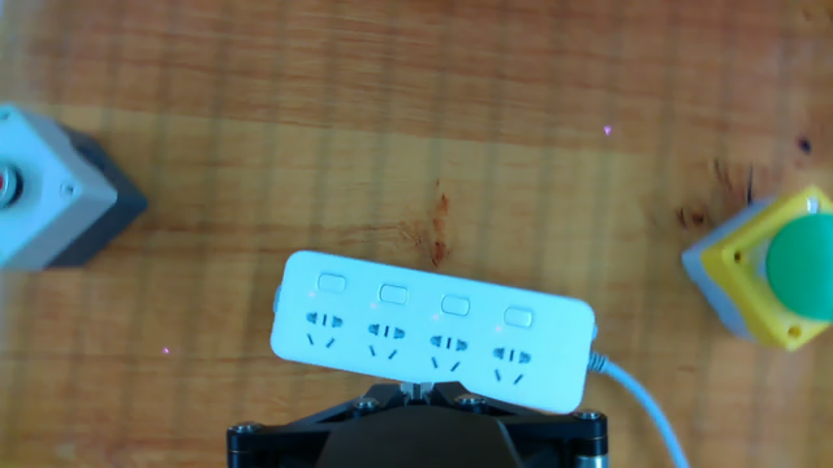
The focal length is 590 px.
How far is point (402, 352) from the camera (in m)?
0.39
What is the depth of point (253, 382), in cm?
41.9
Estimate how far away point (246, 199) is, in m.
0.42
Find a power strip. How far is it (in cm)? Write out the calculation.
Position in the image: (383, 320)
Edges: (276, 301), (587, 359)
Size in the image = sqrt((587 - 276)^2 + (359 - 301)^2) = 316 px
True size: about 20.8 cm
Depth = focal length * true size / size in the image = 590 * 20.8 / 316 = 38.8 cm
